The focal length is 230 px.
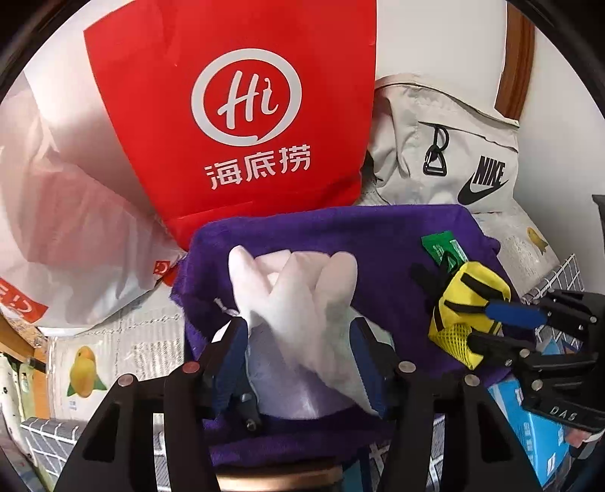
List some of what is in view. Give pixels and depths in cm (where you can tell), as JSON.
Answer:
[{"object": "white glove", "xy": [299, 303], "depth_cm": 12.1}, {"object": "white plastic bag", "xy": [64, 220]}, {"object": "pouch", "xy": [465, 299], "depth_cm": 18.8}, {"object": "beige Nike bag", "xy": [446, 151], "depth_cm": 21.8}, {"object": "purple towel", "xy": [340, 235], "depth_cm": 24.9}, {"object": "blue box", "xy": [537, 428]}]

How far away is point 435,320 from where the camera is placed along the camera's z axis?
184 mm

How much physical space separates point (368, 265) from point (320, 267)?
11.2 cm

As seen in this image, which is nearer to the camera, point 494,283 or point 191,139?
point 191,139

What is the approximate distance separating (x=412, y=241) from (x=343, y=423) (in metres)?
0.208

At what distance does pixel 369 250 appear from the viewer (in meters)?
0.245

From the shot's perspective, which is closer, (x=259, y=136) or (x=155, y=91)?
(x=155, y=91)

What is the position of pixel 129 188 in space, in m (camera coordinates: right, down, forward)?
(-0.182, -0.080, 0.191)

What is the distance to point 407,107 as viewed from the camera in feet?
0.665

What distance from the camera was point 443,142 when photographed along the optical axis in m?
0.213

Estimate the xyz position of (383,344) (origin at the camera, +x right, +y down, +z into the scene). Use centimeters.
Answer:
(3.6, 3.4, 8.9)

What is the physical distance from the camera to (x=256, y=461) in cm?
10.3

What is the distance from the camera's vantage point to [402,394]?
64mm

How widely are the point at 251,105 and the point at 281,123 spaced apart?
31 mm

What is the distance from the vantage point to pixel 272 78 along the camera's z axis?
0.435 ft

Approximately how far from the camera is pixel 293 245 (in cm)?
24.4

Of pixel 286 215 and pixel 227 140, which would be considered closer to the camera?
pixel 227 140

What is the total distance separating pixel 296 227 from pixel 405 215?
12.9cm
